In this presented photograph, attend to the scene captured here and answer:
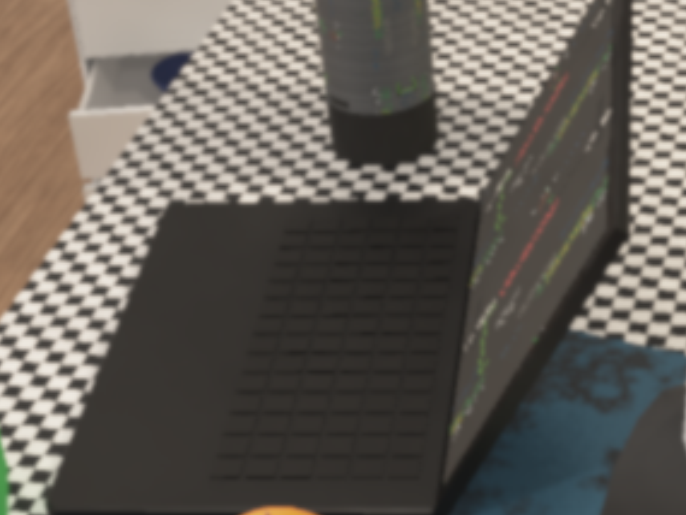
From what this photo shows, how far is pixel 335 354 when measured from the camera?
105.5 cm

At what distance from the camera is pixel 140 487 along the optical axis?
3.188 ft

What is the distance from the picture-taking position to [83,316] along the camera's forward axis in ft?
3.745

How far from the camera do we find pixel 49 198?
9.244ft

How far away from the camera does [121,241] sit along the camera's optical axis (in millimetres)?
1213

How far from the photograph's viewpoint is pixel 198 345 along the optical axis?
42.50 inches

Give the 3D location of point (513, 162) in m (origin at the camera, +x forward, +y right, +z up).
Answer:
(1.125, 0.104, 0.058)

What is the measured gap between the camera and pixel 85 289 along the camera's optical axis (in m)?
1.167

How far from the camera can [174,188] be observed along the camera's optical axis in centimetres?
126.6

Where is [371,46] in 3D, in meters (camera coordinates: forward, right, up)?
(1.217, 0.019, 0.137)

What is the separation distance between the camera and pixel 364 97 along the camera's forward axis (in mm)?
1237

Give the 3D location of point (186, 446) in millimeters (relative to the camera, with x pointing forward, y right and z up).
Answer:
(998, -85, -102)
